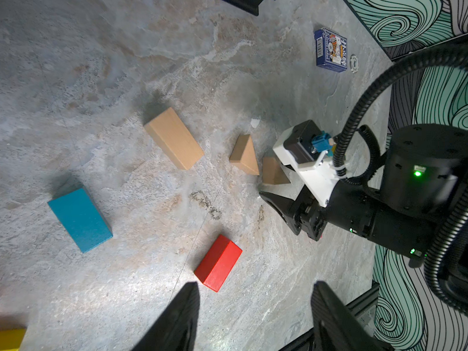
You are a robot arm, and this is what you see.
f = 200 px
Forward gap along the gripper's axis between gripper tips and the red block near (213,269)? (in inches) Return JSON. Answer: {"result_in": 4.4}
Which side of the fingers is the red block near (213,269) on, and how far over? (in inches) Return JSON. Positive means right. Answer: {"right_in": -2.0}
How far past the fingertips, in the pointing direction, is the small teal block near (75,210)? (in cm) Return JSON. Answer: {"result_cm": 7.7}
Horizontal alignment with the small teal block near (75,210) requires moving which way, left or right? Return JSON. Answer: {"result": "left"}
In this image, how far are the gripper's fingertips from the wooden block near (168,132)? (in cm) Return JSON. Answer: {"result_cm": 17.1}
